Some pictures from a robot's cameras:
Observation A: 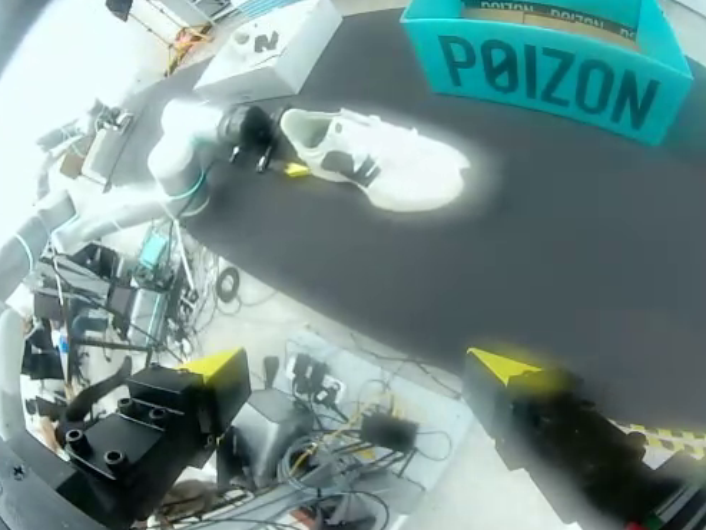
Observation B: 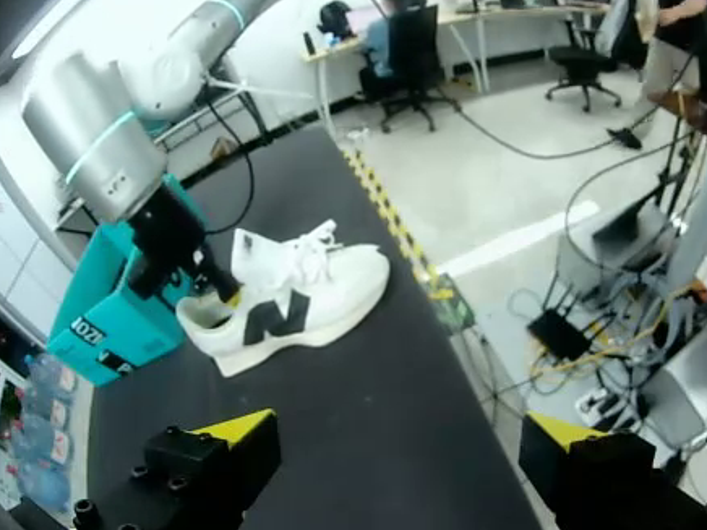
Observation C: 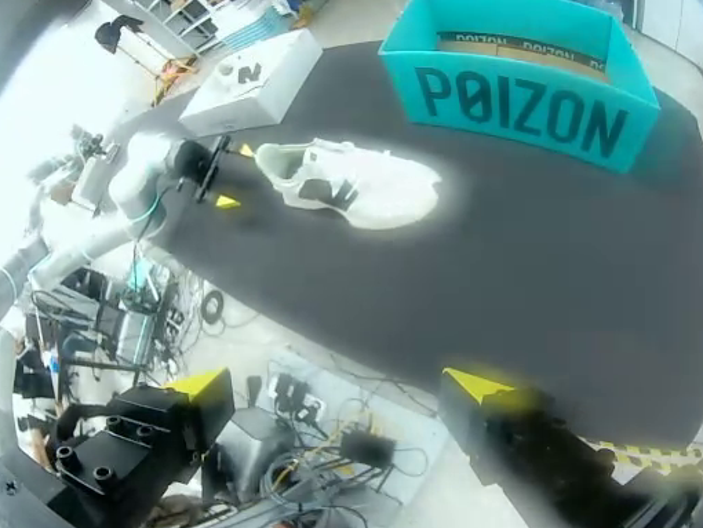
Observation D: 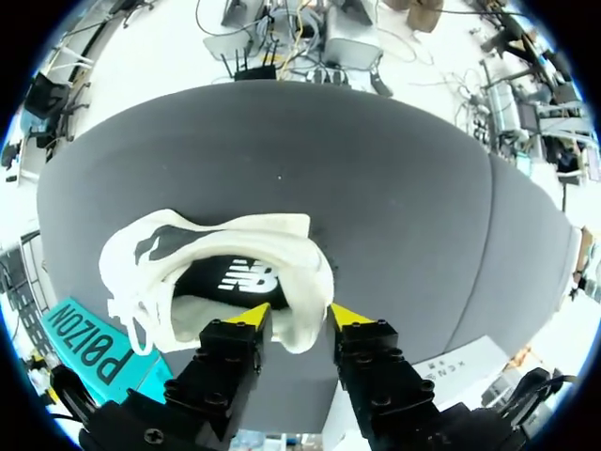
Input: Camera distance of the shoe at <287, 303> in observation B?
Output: 412 mm
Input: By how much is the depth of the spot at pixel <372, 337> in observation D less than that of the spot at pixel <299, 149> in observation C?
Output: 368 mm
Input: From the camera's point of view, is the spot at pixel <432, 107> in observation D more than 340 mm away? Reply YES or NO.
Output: YES
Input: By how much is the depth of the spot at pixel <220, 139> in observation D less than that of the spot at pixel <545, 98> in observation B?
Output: 2174 mm
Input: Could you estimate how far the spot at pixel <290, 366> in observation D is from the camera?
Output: 241 mm
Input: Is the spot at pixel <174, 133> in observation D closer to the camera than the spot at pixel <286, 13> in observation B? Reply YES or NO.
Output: YES
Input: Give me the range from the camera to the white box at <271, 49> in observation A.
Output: 666 mm
